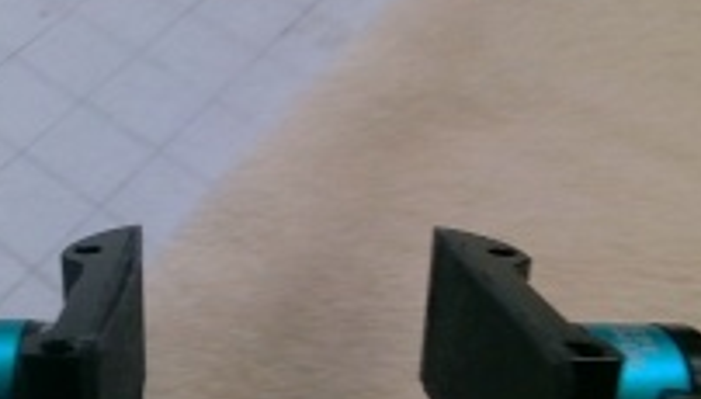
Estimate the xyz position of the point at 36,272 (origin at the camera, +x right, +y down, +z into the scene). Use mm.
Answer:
(-62, 14, 141)

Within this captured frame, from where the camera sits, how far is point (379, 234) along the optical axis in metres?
0.16

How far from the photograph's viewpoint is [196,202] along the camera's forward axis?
15.8cm

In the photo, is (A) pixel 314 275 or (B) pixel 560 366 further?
(A) pixel 314 275

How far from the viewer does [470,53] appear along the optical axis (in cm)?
19.6

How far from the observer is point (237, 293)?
14.7 cm

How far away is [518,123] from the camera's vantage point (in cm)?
18.5

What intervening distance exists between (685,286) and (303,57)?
0.10 meters

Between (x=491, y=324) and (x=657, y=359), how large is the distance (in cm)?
1.7

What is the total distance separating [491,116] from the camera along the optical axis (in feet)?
0.61

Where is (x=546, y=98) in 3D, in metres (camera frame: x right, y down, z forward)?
(0.045, -0.023, 0.191)

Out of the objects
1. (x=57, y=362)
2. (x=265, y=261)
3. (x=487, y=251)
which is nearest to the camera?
(x=57, y=362)

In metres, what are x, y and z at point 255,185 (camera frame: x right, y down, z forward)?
(-0.021, -0.003, 0.163)

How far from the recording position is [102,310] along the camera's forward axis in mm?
76

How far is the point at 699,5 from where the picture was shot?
8.70 inches

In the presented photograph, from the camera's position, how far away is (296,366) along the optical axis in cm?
14.0

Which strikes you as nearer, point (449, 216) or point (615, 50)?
point (449, 216)

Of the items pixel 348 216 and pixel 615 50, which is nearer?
pixel 348 216

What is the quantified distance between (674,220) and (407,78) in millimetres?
66

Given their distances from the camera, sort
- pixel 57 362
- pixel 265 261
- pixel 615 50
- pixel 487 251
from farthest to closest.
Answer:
pixel 615 50 → pixel 265 261 → pixel 487 251 → pixel 57 362

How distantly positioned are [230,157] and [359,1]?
62 millimetres

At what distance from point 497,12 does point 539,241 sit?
7.0cm

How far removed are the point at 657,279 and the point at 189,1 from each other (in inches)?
4.99
